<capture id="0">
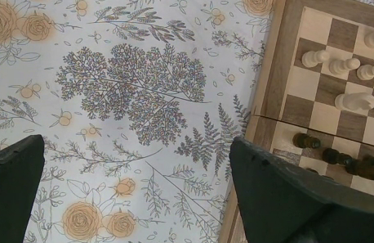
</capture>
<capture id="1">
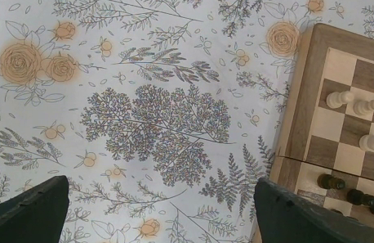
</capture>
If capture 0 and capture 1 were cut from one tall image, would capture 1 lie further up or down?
up
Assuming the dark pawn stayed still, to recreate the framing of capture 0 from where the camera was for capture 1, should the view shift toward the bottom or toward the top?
toward the bottom
